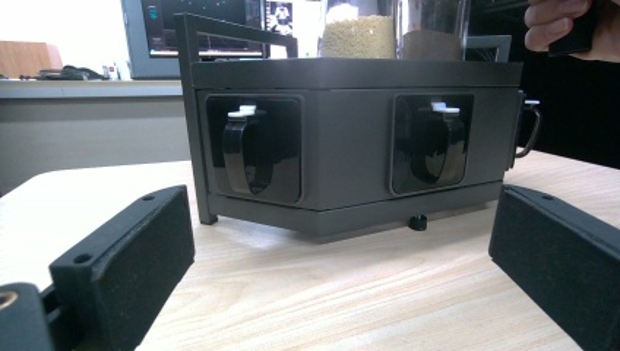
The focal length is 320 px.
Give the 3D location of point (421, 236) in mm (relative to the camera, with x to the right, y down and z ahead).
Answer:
(91, 49, 258)

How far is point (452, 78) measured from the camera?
0.24m

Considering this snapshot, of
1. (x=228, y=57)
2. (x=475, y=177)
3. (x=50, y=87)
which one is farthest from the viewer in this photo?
(x=228, y=57)

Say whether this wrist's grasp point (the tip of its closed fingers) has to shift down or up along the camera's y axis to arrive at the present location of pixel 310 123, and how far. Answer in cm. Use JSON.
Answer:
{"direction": "up", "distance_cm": 4.2}

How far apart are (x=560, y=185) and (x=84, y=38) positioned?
358.5cm

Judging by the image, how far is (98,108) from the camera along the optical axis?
1.38 metres

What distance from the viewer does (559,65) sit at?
122.2 centimetres

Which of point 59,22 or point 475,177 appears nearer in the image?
point 475,177

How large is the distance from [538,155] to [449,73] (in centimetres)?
42.3

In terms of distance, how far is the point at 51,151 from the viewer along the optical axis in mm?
1358

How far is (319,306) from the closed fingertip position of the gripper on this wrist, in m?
0.09

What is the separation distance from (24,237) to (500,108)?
1.372 ft

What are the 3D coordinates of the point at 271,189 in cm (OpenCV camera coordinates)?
(-2.9, 1.0, 23.7)

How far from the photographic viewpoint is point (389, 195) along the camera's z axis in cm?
25.0

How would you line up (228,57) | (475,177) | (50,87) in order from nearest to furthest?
1. (475,177)
2. (50,87)
3. (228,57)

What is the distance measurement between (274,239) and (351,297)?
92 millimetres

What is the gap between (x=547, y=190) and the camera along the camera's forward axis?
0.36m

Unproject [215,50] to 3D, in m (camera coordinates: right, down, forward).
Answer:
(-0.537, -0.717, 1.804)

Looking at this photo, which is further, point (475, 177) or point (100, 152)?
point (100, 152)

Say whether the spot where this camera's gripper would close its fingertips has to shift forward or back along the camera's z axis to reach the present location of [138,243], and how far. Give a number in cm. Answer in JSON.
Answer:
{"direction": "back", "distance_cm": 4.7}

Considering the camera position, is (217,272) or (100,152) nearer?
(217,272)

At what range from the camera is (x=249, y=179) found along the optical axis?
0.21 metres

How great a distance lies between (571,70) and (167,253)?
5.119ft

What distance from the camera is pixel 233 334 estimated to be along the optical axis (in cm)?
15.6

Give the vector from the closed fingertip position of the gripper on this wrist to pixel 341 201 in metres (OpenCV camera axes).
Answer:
(0.013, 0.011, 0.119)

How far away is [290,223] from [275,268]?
3.8 cm

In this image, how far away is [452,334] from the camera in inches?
6.05
